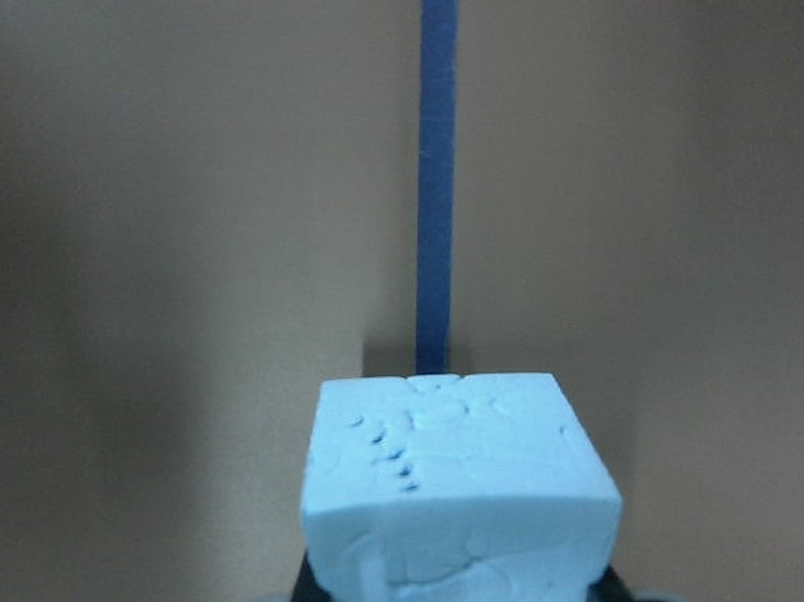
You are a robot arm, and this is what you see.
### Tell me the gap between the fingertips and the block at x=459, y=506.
around 4.6 centimetres

